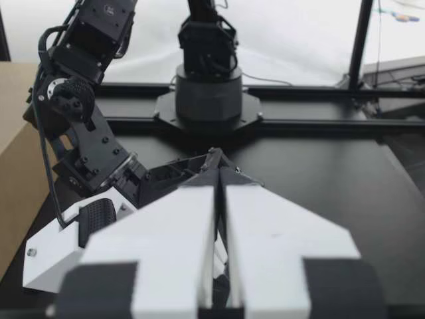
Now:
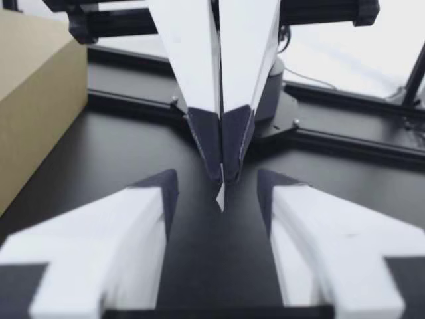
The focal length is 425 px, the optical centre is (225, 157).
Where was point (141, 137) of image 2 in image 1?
[133, 147]
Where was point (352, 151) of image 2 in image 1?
[311, 131]
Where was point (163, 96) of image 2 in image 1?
[146, 112]
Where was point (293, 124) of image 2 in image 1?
[258, 117]
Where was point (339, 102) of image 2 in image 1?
[295, 95]
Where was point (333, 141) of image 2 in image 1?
[293, 125]
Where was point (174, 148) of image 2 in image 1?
[162, 151]
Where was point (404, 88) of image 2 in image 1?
[347, 74]
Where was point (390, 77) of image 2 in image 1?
[335, 67]
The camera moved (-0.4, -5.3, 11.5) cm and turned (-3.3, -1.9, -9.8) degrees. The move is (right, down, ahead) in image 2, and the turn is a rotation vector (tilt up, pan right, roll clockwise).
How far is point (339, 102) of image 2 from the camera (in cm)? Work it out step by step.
Match in image 1: (295, 95)
Lens distortion: small
Without the rotation = (295, 95) rotated by (3.3, 1.9, 9.8) degrees = (322, 84)
Shift in y = 84 - 102 = -18 px
Pixels from centre = 84 - 157 = -73 px
Depth = (focal length · move down - pixels from centre · move ahead) / shift = (425 · (-5.3) - (-73) · 11.5) / (-18) = (-2252.5 - (-839.5)) / (-18) = -1413 / (-18) = 78.5 cm
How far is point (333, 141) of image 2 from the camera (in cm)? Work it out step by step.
Match in image 1: (293, 125)
Lens distortion: small
Without the rotation = (293, 125) rotated by (3.3, 1.9, 9.8) degrees = (314, 114)
Shift in y = 114 - 141 = -27 px
Pixels from centre = 114 - 157 = -43 px
Depth = (focal length · move down - pixels from centre · move ahead) / shift = (425 · (-5.3) - (-43) · 11.5) / (-27) = (-2252.5 - (-494.5)) / (-27) = -1758 / (-27) = 65.1 cm
